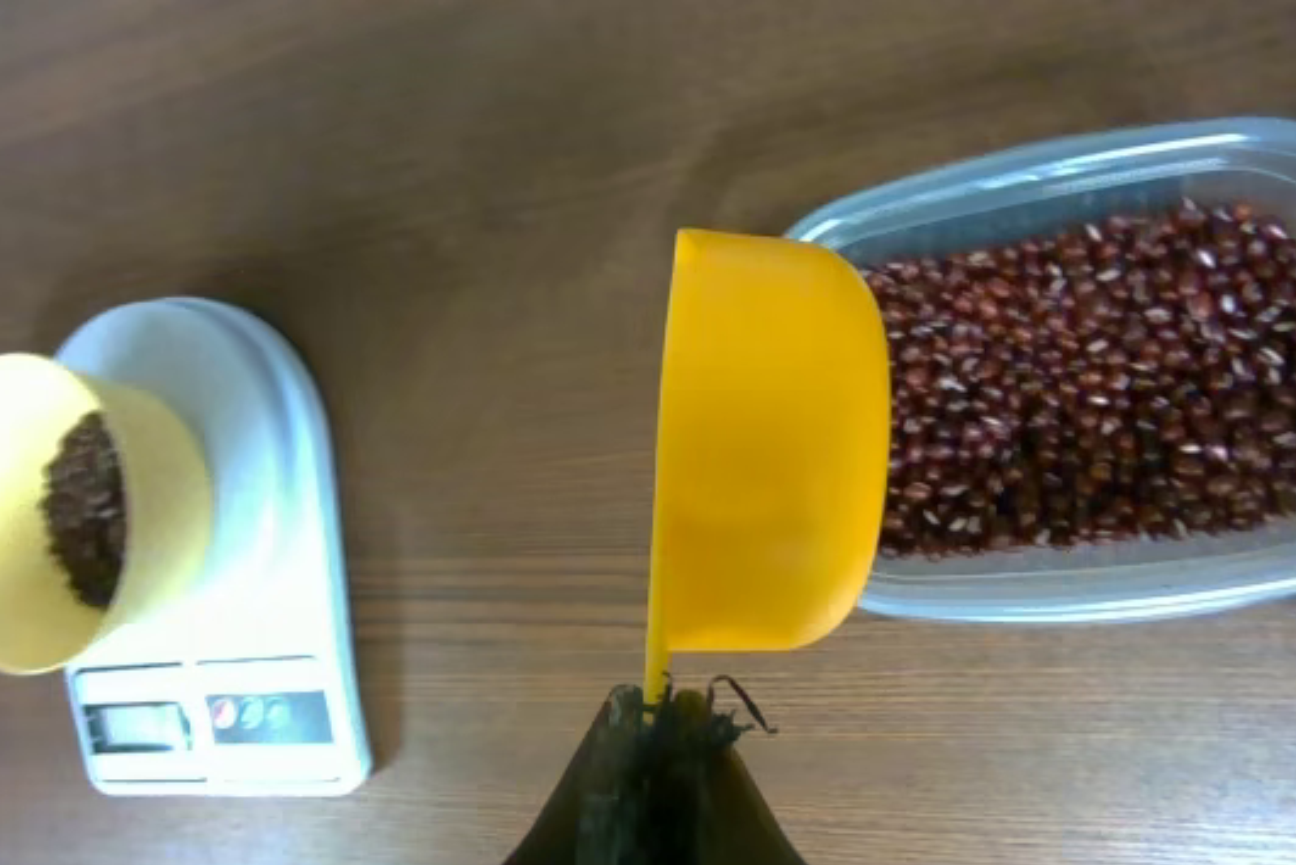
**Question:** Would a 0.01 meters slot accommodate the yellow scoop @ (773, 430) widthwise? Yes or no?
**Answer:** No.

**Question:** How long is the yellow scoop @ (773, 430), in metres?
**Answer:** Estimated 0.055 meters.

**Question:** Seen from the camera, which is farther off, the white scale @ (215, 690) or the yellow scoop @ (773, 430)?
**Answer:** The white scale.

